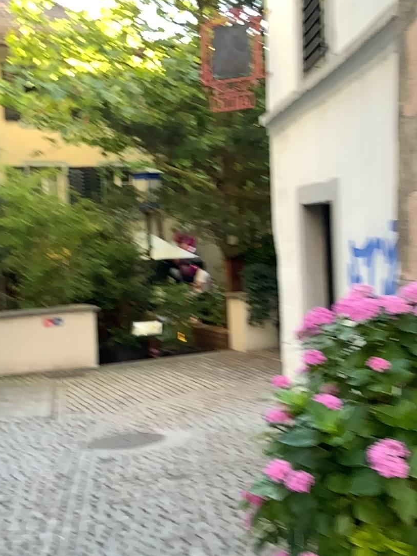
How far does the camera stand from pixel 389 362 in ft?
9.07

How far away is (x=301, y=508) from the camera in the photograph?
279cm

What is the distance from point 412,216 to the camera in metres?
3.43

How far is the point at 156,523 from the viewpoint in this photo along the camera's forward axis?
4.73 m

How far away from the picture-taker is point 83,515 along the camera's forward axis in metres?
4.98

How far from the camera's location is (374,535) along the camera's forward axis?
8.56ft

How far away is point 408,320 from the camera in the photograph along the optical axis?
8.94 ft

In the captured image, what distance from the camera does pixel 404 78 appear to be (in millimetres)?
3457
